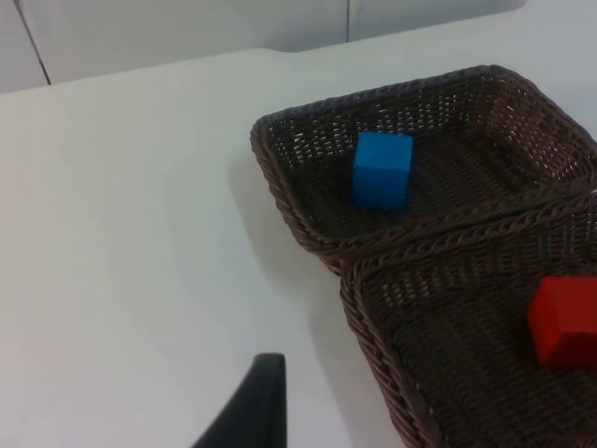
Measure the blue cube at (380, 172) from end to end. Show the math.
Real span ≈ 6.9 cm
Endpoints: (377, 209), (385, 134)
Apparent span = √((385 - 377)² + (209 - 134)²) = 75 px
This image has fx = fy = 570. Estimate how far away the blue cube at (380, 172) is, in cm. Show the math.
Distance from the camera = focal length × real span / apparent span = 570 × 6.9 / 75 = 52.4 cm
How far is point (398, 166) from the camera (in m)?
0.497
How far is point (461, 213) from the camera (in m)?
0.461
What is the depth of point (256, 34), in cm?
75.4
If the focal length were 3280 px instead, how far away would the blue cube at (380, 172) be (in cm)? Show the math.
Distance from the camera = focal length × real span / apparent span = 3280 × 6.9 / 75 = 301.8 cm
